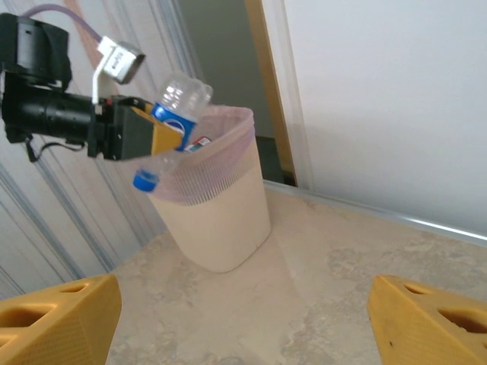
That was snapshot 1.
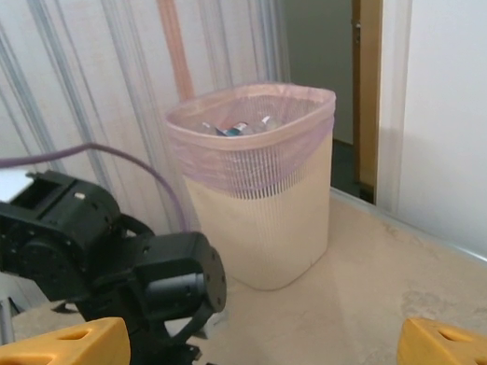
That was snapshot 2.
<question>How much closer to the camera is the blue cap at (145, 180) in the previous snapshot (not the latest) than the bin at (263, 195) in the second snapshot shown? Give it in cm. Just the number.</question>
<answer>12.0</answer>
